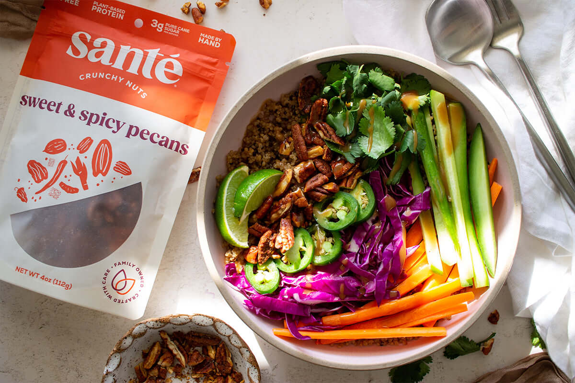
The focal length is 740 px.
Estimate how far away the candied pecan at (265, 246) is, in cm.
49.2
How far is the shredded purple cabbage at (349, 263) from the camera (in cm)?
49.1
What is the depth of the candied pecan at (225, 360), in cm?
51.8
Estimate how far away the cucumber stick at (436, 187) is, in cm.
48.8
